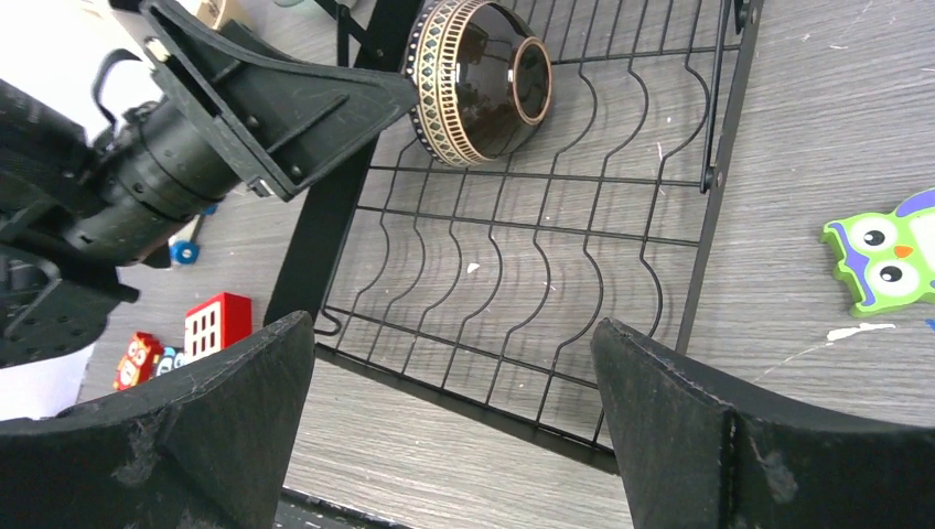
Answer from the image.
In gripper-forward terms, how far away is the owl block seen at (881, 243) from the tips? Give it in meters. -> 0.074 meters.
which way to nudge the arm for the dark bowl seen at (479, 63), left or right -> Right.
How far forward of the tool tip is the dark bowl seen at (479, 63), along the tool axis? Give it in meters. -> 0.191 meters.
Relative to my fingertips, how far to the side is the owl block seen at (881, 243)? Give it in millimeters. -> Right: 206 millimeters.
